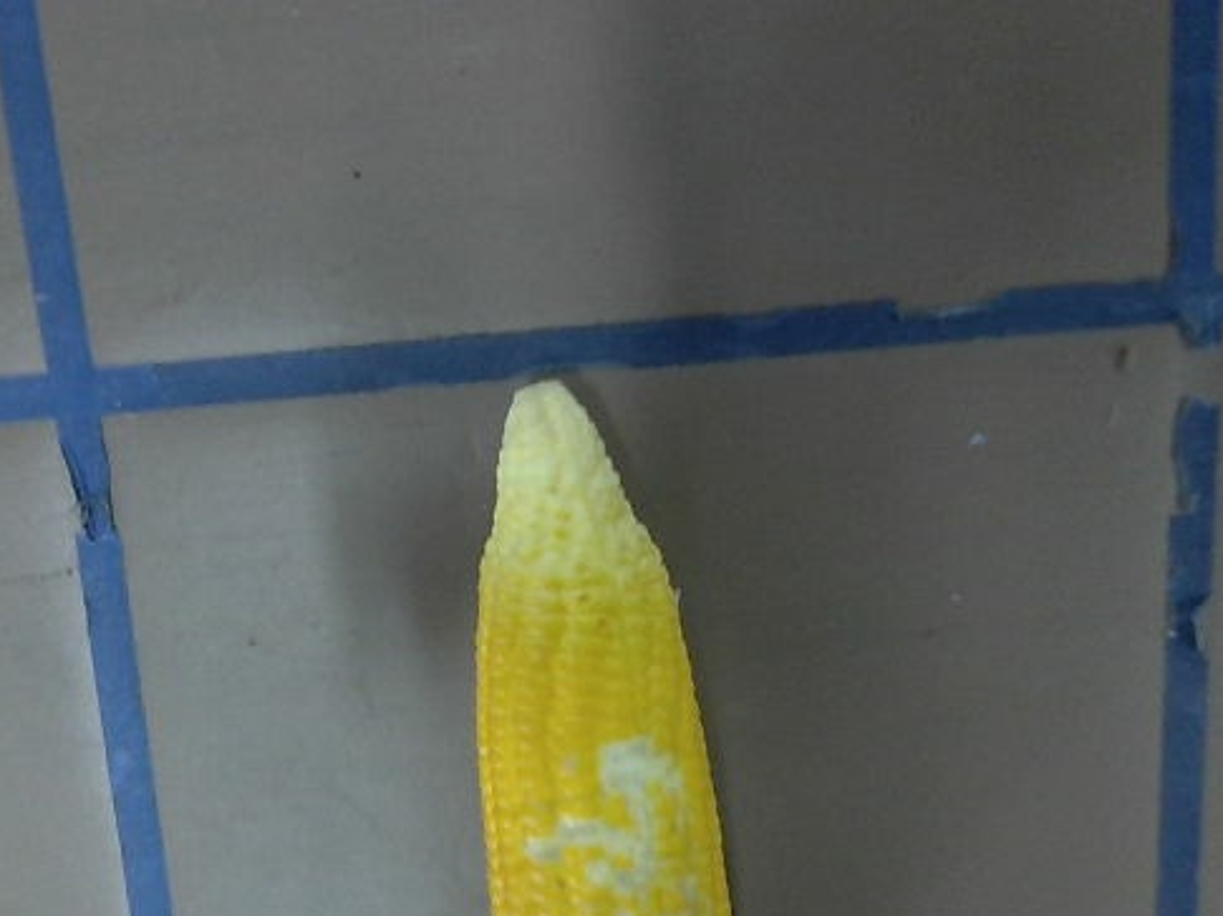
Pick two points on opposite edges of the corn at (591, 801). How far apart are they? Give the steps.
Actual span: about 4.0 cm
Endpoints: (485, 814), (710, 788)
Span in the image = sqrt((710 - 485)^2 + (814 - 788)^2) = 226 px
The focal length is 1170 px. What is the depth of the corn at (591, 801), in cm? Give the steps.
Distance = focal length * actual span / span in the image = 1170 * 4.0 / 226 = 20.7 cm
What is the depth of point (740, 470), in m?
0.209
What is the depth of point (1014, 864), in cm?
22.4
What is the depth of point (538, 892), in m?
0.198
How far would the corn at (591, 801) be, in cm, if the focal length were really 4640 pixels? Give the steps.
Distance = focal length * actual span / span in the image = 4640 * 4.0 / 226 = 82.1 cm
